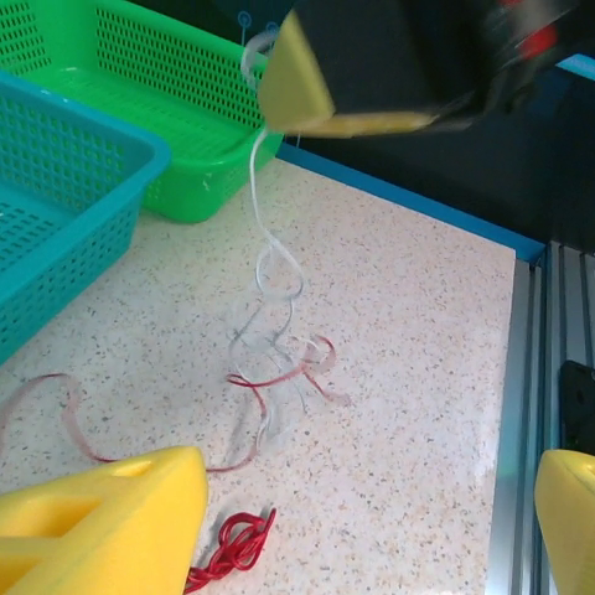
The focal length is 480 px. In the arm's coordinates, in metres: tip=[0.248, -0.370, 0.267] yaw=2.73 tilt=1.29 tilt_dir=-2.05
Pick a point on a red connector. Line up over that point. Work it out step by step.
Red connector: at (231, 552)
Spot straight below the gripper: below the picture
Offset right in the picture ≈ -0.028 m
Offset up in the picture ≈ 0.059 m
Picture right, in the arm's axes = (cos(yaw), sin(yaw)) = (cos(2.73), sin(2.73)) = (-0.916, 0.400)
Picture up, in the arm's axes = (-sin(yaw), cos(yaw)) = (-0.400, -0.916)
Move = offset right · picture right + offset up · picture up = -0.028 · (-0.916, 0.400) + 0.059 · (-0.400, -0.916) = (0.002, -0.065) m
Target = tip + move = (0.248, -0.370) + (0.002, -0.065) = (0.250, -0.435) m
Distance to move = √(0.002² + (-0.065)²) = 0.065 m
Lined up already (within 0.02 m)? 0.065 ≥ 0.02, so no
